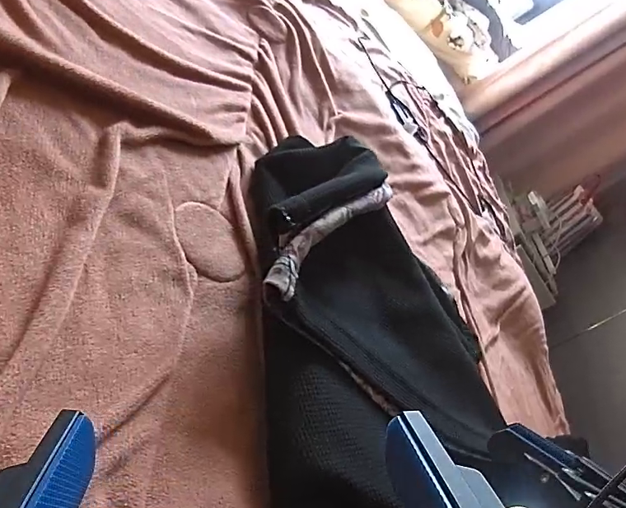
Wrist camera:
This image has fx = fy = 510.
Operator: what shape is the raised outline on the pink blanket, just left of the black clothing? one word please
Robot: round
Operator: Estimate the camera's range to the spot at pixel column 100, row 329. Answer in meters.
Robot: Looks like 0.189 m.
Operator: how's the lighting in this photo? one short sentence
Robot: bright light comes in from the top right, while the lower right corner is darker.
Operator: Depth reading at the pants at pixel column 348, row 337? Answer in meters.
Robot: 0.275 m or so.
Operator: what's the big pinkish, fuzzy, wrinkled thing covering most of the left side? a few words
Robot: a soft blanket or bedspread
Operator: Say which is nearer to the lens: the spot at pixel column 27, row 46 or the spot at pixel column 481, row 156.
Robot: The spot at pixel column 27, row 46 is closer to the camera.
